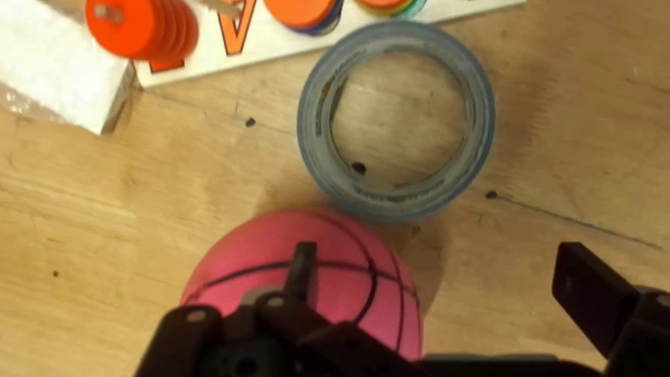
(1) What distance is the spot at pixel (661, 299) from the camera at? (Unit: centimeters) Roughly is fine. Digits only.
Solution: 11
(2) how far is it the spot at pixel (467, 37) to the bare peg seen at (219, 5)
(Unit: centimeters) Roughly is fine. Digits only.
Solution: 13
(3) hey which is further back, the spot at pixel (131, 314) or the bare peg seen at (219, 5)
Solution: spot at pixel (131, 314)
